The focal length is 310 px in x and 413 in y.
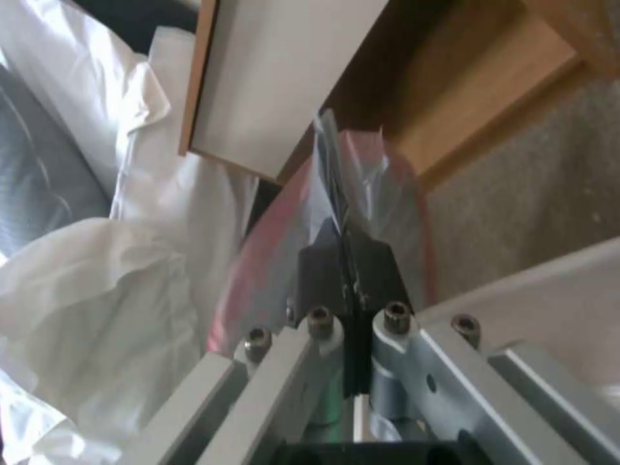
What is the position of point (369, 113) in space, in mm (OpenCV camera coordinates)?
(135, -205, 720)

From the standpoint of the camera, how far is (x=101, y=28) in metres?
0.589

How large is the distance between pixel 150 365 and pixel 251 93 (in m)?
0.315

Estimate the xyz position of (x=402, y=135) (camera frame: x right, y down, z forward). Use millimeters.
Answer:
(178, -142, 608)

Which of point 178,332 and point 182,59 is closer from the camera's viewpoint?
point 178,332

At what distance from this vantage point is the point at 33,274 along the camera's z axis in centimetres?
36.6

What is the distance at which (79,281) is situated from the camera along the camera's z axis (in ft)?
1.259

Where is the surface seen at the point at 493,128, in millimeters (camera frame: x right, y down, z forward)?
(276, -118, 470)

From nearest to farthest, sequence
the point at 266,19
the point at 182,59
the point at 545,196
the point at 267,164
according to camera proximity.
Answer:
the point at 266,19 → the point at 545,196 → the point at 267,164 → the point at 182,59

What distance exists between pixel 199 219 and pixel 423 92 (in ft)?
1.441

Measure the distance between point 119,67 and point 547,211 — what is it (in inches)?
29.27

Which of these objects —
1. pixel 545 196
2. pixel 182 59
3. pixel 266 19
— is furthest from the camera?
pixel 182 59

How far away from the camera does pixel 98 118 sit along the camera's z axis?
61.4cm

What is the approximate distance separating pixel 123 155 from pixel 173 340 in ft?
0.970

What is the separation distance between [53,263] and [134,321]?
108mm

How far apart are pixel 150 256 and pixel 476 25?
0.555 meters

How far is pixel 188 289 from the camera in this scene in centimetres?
48.1

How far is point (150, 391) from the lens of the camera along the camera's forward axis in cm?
42.8

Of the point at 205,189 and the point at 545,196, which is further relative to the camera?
the point at 205,189

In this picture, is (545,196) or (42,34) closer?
(545,196)

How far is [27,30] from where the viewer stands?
57.4 centimetres

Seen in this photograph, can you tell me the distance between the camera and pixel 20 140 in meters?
0.549

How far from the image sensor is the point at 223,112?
44.0cm
